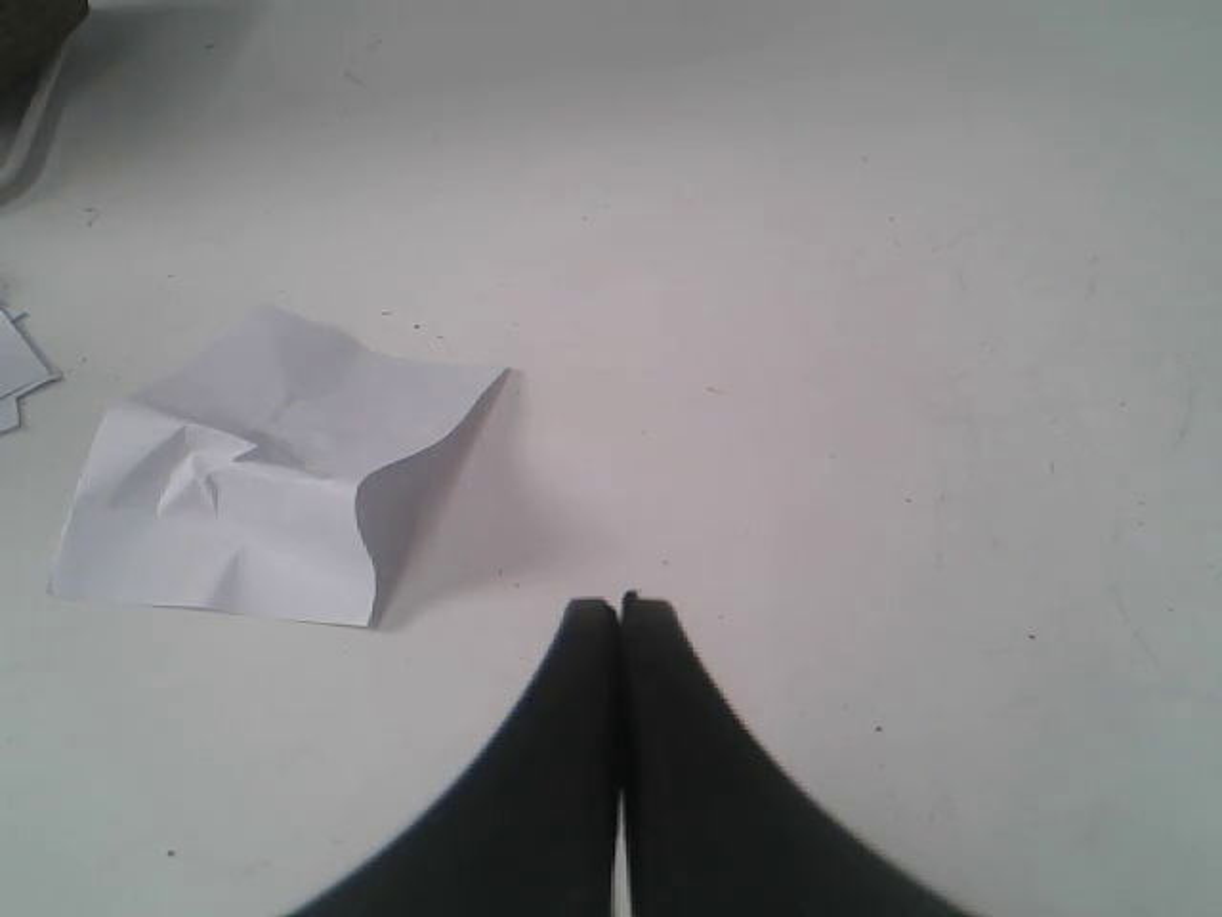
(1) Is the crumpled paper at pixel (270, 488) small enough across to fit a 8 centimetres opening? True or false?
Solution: false
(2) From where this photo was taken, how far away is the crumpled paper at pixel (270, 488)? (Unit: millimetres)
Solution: 282 millimetres
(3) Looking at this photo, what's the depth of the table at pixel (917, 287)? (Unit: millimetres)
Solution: 381 millimetres
